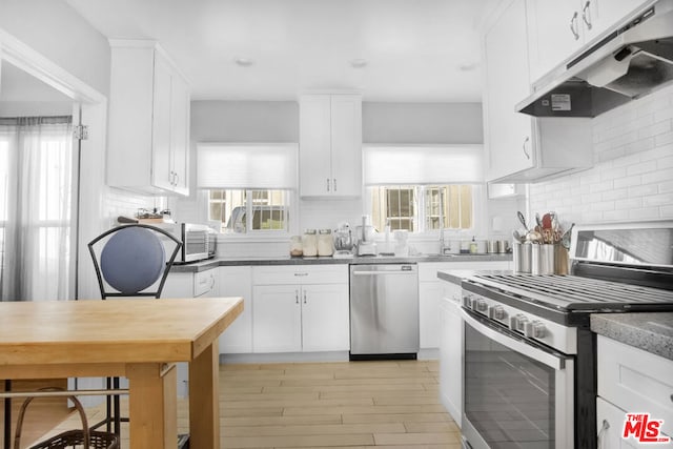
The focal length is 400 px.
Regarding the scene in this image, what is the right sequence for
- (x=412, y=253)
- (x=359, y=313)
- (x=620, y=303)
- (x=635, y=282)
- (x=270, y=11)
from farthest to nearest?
(x=412, y=253) → (x=359, y=313) → (x=270, y=11) → (x=635, y=282) → (x=620, y=303)

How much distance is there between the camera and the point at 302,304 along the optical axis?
3.59 m

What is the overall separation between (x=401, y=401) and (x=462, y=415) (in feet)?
2.36

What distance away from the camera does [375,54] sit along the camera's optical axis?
333 cm

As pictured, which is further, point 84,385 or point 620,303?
point 84,385

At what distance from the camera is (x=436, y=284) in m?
3.63

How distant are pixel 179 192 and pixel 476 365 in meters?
2.91

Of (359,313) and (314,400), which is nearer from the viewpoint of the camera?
(314,400)

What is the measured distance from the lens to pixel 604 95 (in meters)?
1.75

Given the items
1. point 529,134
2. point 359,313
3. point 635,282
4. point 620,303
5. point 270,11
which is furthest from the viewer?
point 359,313

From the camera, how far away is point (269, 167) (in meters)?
4.32

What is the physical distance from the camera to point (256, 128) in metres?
4.36

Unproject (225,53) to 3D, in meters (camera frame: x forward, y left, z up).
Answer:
(3.29, 0.91, 1.41)

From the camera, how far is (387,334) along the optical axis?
354 centimetres

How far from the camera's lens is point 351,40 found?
3100 millimetres

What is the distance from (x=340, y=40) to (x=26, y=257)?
3484mm

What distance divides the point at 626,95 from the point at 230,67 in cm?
300

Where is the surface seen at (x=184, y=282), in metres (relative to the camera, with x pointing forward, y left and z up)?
(2.96, 1.12, -0.43)

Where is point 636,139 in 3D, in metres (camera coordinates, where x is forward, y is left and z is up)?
(1.67, -1.25, 0.36)

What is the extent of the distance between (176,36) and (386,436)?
3.09 metres

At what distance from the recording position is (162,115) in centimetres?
325

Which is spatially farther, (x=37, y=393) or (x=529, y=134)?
(x=529, y=134)

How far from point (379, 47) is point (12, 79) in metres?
3.38
